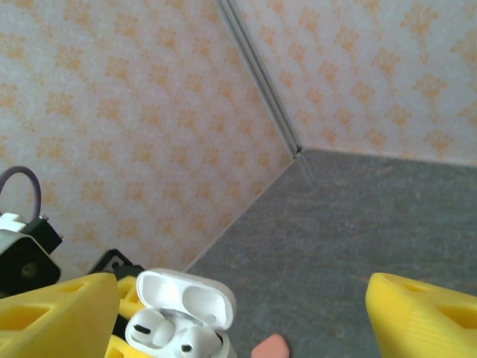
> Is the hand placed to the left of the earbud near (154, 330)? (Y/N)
N
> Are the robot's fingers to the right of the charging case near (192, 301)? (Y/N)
Y
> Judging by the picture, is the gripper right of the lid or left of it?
Right
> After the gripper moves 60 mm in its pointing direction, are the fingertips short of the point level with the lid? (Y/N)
N
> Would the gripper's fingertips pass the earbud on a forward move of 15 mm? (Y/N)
N
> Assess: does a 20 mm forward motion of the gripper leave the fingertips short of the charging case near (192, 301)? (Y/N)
Y
